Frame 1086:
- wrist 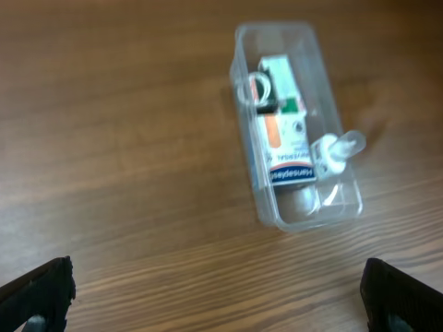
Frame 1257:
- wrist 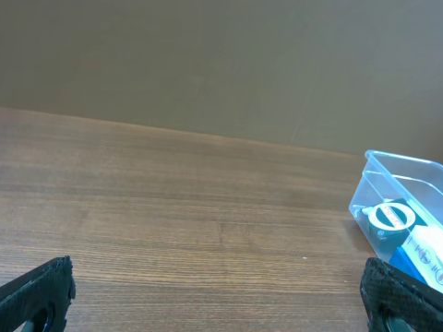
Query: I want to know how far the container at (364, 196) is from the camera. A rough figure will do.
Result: 44 cm
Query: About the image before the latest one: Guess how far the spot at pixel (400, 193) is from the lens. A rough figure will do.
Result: 55 cm
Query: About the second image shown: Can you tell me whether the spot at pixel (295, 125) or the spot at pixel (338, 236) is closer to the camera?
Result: The spot at pixel (338, 236)
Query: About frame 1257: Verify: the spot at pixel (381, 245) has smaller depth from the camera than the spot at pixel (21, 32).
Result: Yes
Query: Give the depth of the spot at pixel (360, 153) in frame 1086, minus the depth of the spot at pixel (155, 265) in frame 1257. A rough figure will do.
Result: 24 cm
